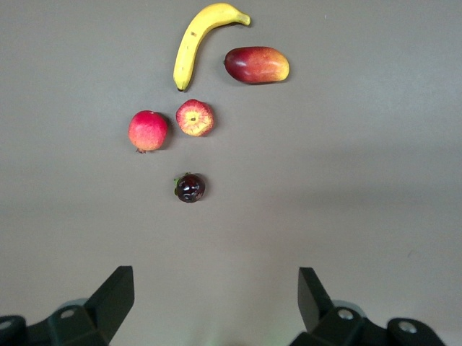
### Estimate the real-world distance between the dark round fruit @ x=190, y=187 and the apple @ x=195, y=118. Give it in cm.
13.9

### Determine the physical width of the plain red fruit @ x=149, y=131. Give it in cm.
7.2

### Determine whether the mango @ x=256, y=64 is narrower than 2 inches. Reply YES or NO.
NO.

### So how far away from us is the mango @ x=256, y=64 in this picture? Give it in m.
0.507

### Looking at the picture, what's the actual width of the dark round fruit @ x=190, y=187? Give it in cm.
5.9

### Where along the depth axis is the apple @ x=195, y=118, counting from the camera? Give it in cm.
52.6

